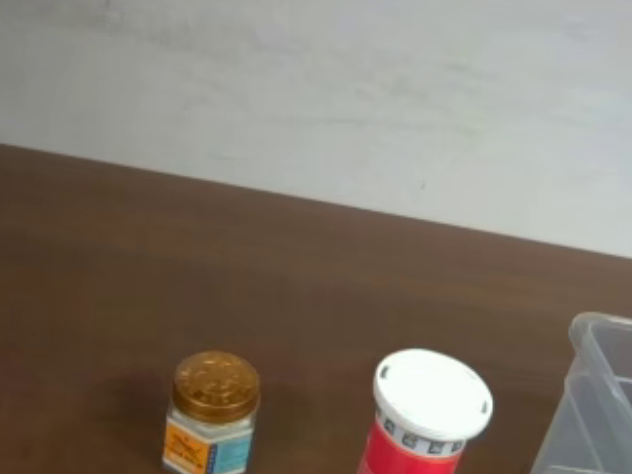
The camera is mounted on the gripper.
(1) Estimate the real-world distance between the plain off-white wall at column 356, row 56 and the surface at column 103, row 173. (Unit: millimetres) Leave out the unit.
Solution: 242
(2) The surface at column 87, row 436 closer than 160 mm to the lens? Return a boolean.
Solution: false
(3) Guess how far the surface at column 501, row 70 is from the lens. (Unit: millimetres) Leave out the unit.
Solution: 586
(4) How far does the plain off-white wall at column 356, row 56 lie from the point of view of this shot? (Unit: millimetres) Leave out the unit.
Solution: 581
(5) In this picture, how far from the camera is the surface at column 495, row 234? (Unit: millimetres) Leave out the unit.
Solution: 651
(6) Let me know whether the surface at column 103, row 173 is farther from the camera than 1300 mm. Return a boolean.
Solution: false
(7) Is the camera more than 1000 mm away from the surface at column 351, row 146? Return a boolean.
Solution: false
